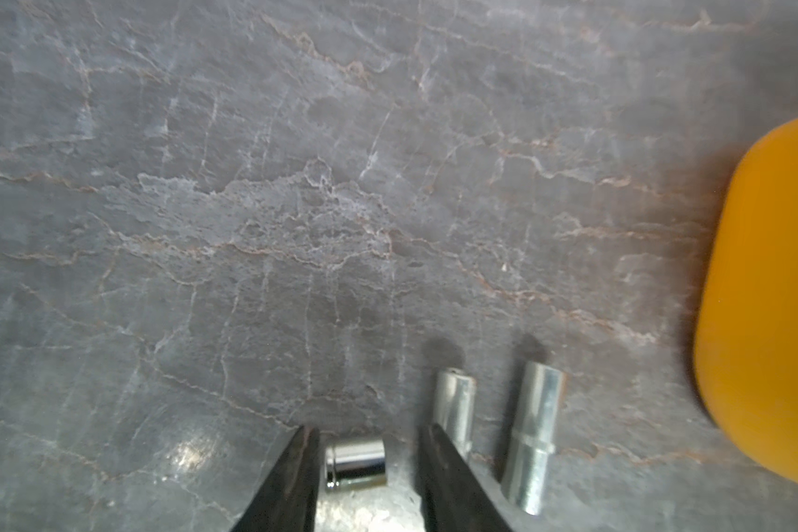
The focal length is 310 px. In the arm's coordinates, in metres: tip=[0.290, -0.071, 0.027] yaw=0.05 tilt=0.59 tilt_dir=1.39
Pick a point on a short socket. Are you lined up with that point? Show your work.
Short socket: at (355, 462)
Where the gripper would land: (358, 409)
Error right in the picture ≈ -0.003 m
Error up in the picture ≈ -0.013 m
Picture right, in the arm's axes = (cos(yaw), sin(yaw)) = (cos(0.05), sin(0.05)) = (0.999, 0.050)
Picture up, in the arm's axes = (-sin(yaw), cos(yaw)) = (-0.050, 0.999)
Move = error right * picture right + error up * picture up = -0.003 * (0.999, 0.050) + (-0.013) * (-0.050, 0.999) = (-0.002, -0.013) m
Target = tip + move = (0.290, -0.071) + (-0.002, -0.013) = (0.288, -0.084) m
Length of the move = sqrt((-0.002)^2 + (-0.013)^2) = 0.013 m
Lined up (within 0.02 m)? 0.013 < 0.02, so yes
